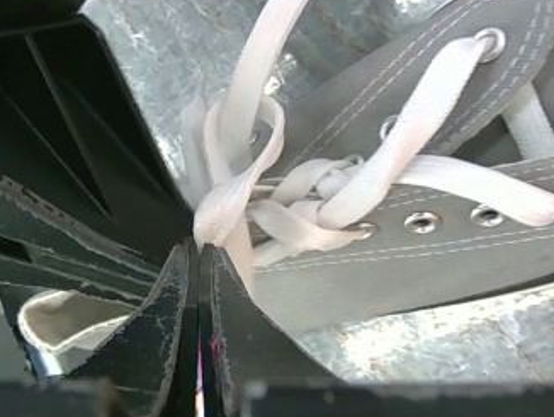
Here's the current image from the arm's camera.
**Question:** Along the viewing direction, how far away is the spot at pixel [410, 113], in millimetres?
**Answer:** ~164 millimetres

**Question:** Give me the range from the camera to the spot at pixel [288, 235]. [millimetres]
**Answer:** ~180 millimetres

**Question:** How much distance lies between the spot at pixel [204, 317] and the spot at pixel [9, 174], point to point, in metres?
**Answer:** ~0.062 metres

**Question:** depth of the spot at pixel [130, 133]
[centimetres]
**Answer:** ~16.9 centimetres

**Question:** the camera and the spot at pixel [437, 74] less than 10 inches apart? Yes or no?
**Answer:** yes

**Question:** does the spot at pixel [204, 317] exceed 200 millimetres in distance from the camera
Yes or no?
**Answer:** no

